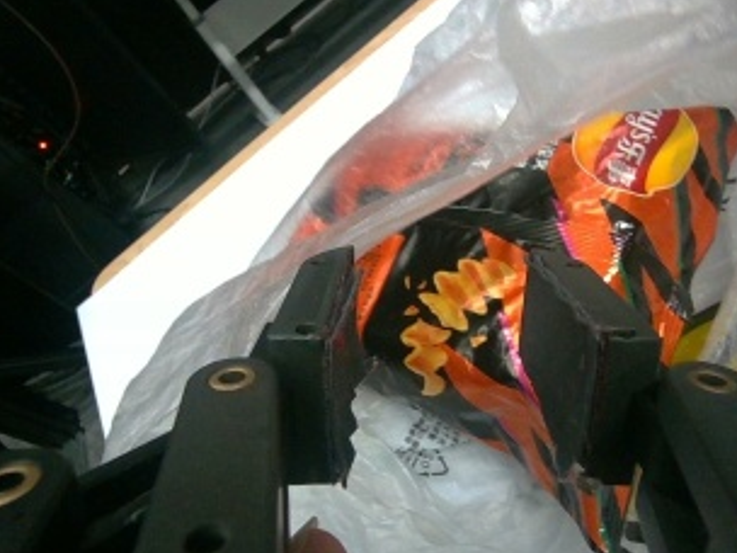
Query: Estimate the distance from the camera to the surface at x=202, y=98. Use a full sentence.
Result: The depth of the surface at x=202, y=98 is 202.9 centimetres.
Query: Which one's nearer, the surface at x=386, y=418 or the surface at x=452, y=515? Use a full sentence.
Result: From the camera's viewpoint, the closer of the surface at x=386, y=418 and the surface at x=452, y=515 is the surface at x=452, y=515.
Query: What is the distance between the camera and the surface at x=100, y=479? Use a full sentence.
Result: The range from the camera to the surface at x=100, y=479 is 6.7 centimetres.
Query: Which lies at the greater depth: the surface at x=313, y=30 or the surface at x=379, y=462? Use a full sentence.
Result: Of the two, the surface at x=313, y=30 and the surface at x=379, y=462, the farther is the surface at x=313, y=30.
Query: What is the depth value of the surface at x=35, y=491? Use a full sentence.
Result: The surface at x=35, y=491 has a depth from the camera of 5.6 centimetres.
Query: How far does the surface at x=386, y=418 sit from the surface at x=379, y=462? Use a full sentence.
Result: The segment joining the surface at x=379, y=462 and the surface at x=386, y=418 has a length of 2.0 centimetres.
